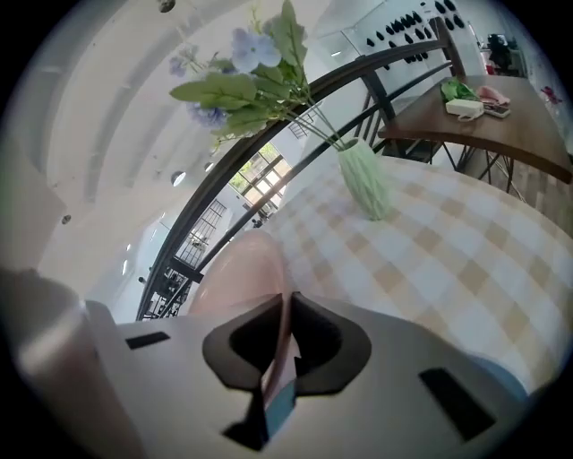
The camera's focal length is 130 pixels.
### Depth to pixel [397, 165], please. [centimeters] Format: JSON
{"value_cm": 22.4}

### For this image, determine the depth of pixel [293, 254]. [centimeters] Format: JSON
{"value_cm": 28.4}

### what depth is the flower vase @ [365, 184] at
[centimeters] Format: JSON
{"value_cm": 14.9}

### i need the depth for pixel [194, 181]
[centimeters] Format: JSON
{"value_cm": 599.0}

### How far is it from pixel [287, 137] over to pixel [378, 273], in centimeters? Format: JSON
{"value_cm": 806.9}

### Give an estimate of the distance between pixel [318, 257] and the flower vase @ [365, 184]. [centimeters] Format: JSON
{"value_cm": 14.2}

### Depth comparison between pixel [287, 137] and pixel [318, 257]: which is farther? Format: JSON
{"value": "pixel [287, 137]"}

